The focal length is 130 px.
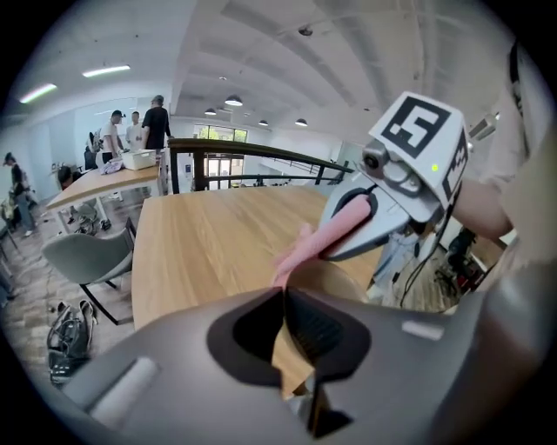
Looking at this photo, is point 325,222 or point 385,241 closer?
point 385,241

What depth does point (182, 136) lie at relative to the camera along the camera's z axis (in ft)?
14.086

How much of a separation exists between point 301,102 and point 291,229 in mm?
7070

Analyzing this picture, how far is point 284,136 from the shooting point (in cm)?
615.2

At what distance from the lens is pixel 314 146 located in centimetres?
591.8

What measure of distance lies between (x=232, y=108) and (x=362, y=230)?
284.55 inches

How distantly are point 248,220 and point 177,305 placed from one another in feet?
1.183

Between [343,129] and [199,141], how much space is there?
6.731 m

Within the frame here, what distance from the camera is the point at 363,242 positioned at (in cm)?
11.9

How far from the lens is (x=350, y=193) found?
0.483 ft

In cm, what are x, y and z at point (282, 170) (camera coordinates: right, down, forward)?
(0.9, -259.7, 640.8)

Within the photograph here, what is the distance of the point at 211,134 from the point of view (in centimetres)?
509.1

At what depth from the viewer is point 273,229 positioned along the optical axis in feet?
1.599

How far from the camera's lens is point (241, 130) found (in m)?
5.905

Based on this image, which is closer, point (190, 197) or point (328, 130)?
point (190, 197)

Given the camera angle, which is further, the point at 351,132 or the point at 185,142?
the point at 351,132

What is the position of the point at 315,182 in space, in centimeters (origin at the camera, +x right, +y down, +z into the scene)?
(44.3, -53.2, 168.4)
